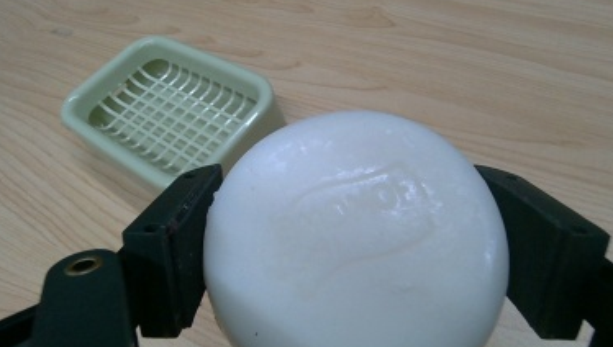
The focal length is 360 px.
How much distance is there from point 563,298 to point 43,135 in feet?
1.005

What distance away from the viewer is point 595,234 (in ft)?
0.214

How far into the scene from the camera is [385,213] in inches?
2.83

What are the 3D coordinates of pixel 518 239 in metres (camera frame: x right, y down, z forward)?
(0.048, 0.015, 0.078)

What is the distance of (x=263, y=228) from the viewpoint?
0.244ft

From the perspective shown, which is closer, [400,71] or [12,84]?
[400,71]

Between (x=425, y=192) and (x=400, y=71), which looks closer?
(x=425, y=192)

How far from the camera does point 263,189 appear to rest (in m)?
0.078

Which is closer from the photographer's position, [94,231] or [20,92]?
[94,231]

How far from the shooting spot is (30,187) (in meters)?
0.230

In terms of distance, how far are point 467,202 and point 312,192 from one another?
0.108ft

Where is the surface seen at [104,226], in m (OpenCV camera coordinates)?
(-0.116, 0.031, 0.206)

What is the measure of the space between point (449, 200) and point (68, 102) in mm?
234

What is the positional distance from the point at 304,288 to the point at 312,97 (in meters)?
0.182

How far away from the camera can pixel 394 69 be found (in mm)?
238

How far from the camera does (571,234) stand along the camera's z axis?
0.215ft

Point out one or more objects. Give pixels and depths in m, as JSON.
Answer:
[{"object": "counter", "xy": [543, 84], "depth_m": 0.214}]

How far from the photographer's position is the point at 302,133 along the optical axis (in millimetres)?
83
